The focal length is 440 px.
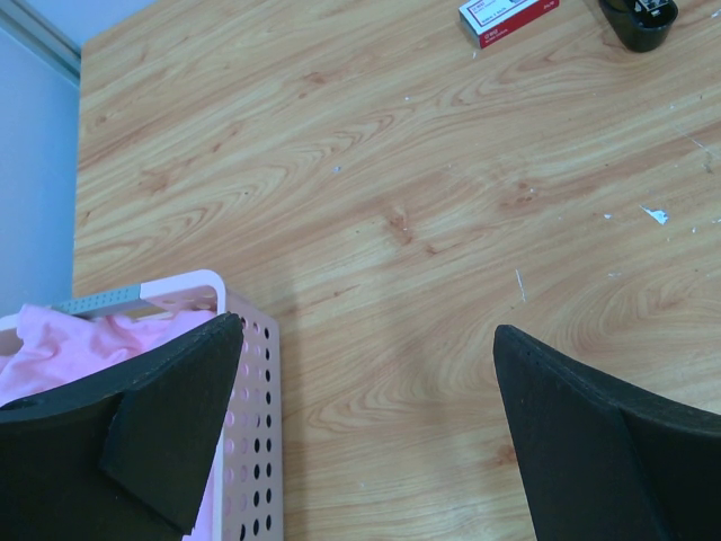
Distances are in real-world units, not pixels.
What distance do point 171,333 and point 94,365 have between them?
0.058 meters

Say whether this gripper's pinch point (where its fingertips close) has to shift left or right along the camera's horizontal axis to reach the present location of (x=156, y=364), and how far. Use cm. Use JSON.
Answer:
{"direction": "left", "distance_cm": 4.7}

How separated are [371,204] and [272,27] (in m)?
0.250

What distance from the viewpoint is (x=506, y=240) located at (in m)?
0.301

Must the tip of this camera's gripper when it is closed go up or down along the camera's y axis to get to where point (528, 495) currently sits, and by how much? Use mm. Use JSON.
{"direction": "down", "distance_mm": 40}

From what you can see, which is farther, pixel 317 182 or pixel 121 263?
pixel 121 263

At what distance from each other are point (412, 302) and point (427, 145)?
12.7 centimetres

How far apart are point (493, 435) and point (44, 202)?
0.501 metres

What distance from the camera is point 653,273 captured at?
0.264 m

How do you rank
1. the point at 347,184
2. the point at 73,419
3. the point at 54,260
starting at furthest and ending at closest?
the point at 54,260, the point at 347,184, the point at 73,419

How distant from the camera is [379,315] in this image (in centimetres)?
31.4

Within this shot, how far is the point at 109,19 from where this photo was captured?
0.551 meters

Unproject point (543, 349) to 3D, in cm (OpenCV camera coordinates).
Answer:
(4.6, 2.0, 11.3)

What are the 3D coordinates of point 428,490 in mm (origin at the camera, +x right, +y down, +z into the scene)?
(37, 132, 267)

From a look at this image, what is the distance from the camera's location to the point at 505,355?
0.449ft

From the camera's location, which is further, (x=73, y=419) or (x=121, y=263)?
(x=121, y=263)

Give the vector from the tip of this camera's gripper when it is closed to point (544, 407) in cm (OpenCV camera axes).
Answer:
(4.3, 1.3, -4.4)

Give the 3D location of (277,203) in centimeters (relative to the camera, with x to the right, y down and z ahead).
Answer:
(-7.7, -6.1, 37.6)

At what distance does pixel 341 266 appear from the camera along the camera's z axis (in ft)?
1.103

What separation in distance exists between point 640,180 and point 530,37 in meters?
0.150

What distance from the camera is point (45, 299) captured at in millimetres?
432

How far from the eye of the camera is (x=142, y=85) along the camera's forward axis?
496 millimetres

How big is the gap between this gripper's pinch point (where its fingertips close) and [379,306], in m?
0.167

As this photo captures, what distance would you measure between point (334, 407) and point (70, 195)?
1.369 ft

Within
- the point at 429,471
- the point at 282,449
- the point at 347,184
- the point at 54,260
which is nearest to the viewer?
the point at 429,471

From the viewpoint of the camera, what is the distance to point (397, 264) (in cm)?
32.2
